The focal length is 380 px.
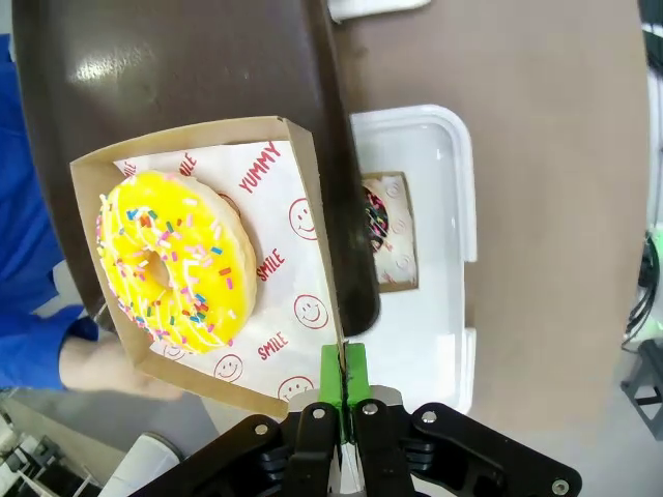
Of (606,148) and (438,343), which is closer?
(606,148)

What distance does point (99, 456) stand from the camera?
126.15 inches

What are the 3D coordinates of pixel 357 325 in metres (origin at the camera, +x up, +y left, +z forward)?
(-0.044, -0.017, 0.223)

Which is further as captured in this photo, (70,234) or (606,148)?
(606,148)

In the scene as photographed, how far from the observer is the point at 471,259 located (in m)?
0.414

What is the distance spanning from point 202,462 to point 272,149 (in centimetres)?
11.2

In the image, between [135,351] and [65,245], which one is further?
[65,245]

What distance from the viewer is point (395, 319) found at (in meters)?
0.497

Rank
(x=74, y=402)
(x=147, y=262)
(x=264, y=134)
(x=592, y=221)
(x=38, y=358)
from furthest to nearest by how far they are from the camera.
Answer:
(x=74, y=402) > (x=592, y=221) > (x=38, y=358) > (x=147, y=262) > (x=264, y=134)

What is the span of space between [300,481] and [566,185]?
0.437m

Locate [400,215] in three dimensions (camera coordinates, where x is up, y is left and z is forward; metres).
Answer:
(0.043, -0.082, 0.432)

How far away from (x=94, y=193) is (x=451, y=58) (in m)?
0.362

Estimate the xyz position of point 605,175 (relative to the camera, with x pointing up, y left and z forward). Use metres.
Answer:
(0.093, -0.332, 0.360)

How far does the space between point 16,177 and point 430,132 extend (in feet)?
1.697

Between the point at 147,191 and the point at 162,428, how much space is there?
2945 mm

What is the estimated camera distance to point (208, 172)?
157 millimetres

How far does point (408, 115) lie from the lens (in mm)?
367

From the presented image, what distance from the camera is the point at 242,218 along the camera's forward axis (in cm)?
15.9

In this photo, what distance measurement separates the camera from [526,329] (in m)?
0.464

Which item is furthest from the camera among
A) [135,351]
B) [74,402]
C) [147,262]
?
[74,402]

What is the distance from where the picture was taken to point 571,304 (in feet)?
1.429

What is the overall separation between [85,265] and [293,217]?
0.270 metres

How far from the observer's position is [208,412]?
2163 mm
